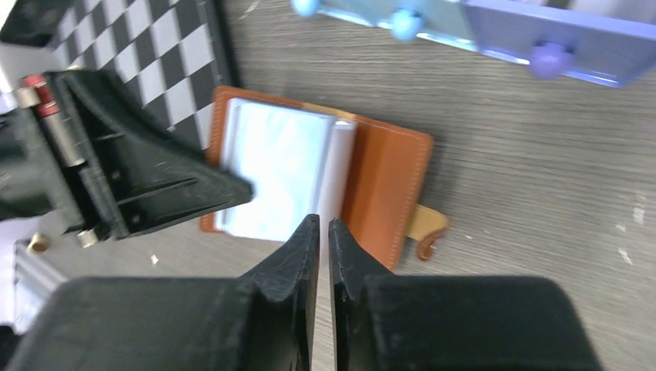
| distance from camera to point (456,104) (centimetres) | 21.4 |
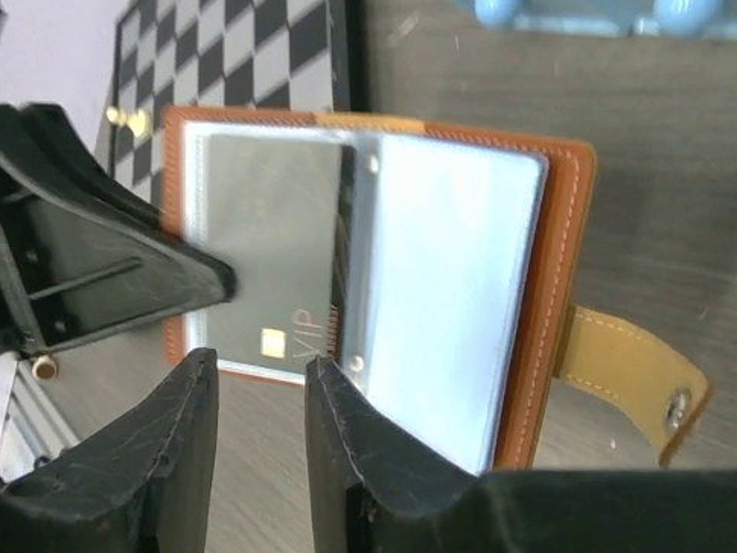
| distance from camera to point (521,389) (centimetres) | 18.7 |
